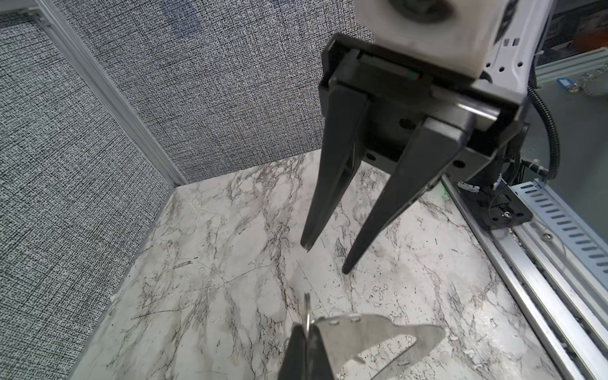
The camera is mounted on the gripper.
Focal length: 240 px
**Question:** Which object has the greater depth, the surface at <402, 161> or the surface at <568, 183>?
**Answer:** The surface at <568, 183>.

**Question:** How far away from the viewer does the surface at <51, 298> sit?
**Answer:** ~43.6 cm.

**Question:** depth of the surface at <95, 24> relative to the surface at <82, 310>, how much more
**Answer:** ~8.3 cm.

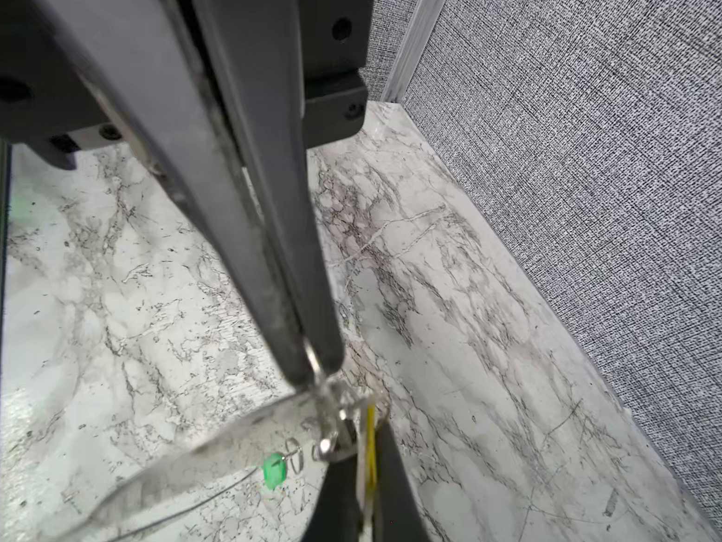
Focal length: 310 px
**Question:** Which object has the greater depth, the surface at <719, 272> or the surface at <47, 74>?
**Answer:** The surface at <719, 272>.

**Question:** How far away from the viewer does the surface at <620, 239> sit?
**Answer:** ~50.0 cm.

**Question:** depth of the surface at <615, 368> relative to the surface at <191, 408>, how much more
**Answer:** ~22.6 cm.

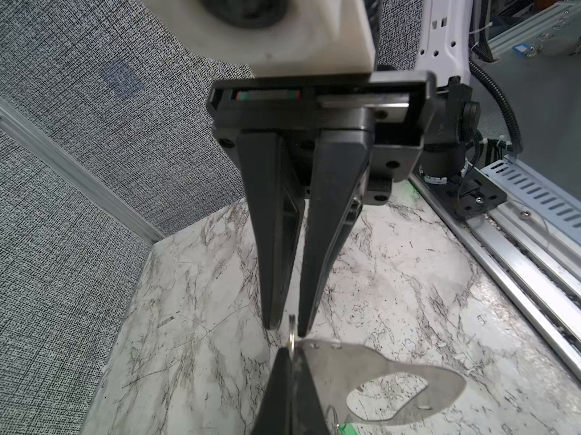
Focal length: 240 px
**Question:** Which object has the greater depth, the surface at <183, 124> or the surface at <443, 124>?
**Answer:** The surface at <183, 124>.

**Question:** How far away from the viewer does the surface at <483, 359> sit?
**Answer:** ~25.5 cm.

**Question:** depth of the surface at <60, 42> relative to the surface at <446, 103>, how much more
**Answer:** ~18.0 cm.

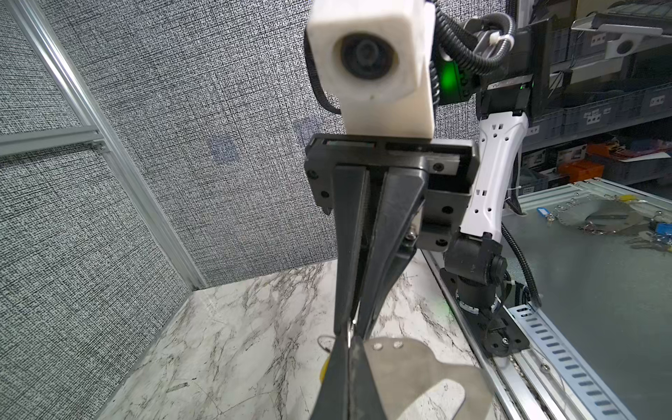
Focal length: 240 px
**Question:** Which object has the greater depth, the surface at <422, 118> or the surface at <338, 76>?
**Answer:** The surface at <422, 118>.

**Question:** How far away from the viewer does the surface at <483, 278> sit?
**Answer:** ~37.2 cm.

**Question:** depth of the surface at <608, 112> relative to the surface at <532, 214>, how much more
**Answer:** ~105.9 cm.

